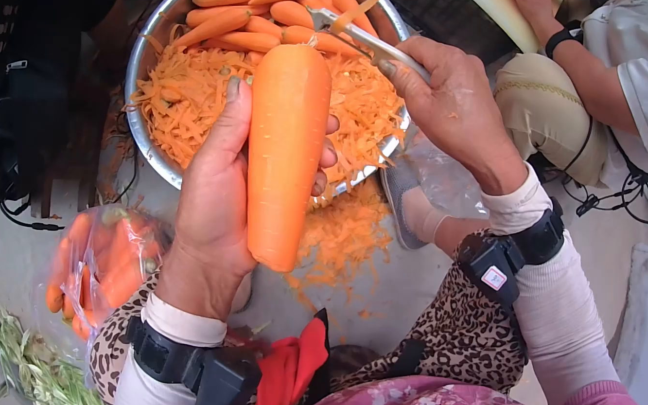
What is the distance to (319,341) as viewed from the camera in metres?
0.388

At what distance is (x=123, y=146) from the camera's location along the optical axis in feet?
1.878

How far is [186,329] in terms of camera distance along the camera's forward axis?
0.537 ft

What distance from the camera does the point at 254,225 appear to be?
17.0cm

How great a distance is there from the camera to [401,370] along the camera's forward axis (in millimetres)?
363

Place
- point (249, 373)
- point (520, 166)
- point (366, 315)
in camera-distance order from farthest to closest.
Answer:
point (366, 315) → point (520, 166) → point (249, 373)

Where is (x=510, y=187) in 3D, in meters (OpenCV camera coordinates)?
(0.131, -0.013, 0.181)

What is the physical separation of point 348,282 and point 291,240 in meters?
0.521

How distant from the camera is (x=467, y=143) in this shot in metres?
0.185

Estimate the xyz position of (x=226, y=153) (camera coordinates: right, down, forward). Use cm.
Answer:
(-5.3, -2.7, 15.7)

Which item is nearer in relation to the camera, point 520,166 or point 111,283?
point 520,166

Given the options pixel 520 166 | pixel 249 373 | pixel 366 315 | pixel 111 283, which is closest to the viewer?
pixel 249 373

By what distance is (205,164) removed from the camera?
0.150m

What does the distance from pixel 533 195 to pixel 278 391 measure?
0.330 meters

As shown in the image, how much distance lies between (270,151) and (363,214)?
20.10 inches

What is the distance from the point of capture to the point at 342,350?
623mm

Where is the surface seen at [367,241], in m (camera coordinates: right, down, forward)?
(0.099, 0.088, 0.669)

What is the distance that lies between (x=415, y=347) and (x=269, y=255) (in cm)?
33.5

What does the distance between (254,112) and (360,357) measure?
1.972ft

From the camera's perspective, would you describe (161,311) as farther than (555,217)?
No

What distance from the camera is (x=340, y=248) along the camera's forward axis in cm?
65.1

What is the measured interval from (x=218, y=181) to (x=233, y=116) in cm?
3.8
